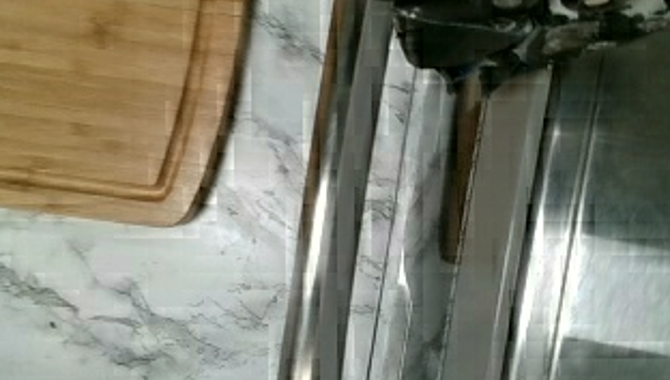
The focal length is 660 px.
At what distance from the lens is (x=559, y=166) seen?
19.8 centimetres

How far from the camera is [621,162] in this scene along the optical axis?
19.7 cm

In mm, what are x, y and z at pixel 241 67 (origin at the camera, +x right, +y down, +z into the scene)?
(-56, -73, 400)

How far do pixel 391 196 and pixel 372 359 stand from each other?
0.312 feet

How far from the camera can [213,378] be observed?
0.404 metres

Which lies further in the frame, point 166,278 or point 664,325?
point 166,278

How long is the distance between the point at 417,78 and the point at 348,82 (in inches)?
8.37

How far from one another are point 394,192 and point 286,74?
0.096m

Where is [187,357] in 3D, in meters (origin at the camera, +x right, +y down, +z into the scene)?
(-0.089, 0.102, 0.405)

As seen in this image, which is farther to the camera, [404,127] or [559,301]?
[404,127]

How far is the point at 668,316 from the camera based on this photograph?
0.196m

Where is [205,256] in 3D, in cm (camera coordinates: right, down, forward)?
(-7.9, 4.0, 40.3)

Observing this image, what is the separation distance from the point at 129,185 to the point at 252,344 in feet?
0.390

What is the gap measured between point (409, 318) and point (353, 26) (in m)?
0.210

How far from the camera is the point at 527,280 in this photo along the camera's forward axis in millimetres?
199

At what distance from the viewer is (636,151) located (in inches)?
7.74

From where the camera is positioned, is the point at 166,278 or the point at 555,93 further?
the point at 166,278

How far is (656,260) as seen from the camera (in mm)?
196

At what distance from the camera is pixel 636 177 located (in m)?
0.197

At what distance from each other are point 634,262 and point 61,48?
32.9 centimetres

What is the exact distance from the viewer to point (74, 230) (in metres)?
0.409
